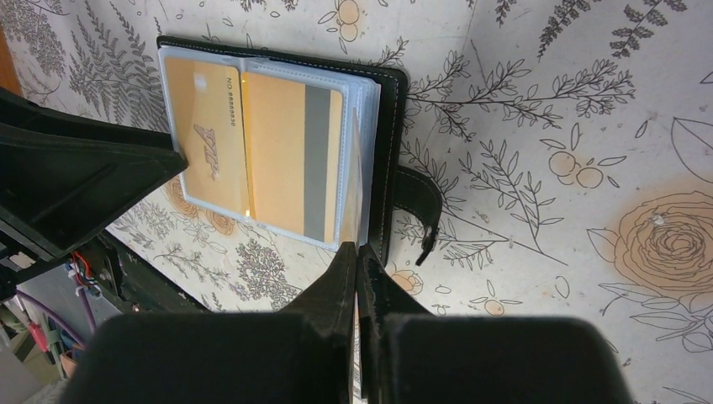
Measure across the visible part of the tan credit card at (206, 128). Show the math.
True size ~ 8.6 cm
Edge pixels: (201, 61), (213, 205)
Size in the image = sqrt((213 - 201)**2 + (205 - 61)**2) = 144 px
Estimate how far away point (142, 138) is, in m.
0.23
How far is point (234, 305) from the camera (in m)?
0.30
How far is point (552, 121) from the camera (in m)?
0.13
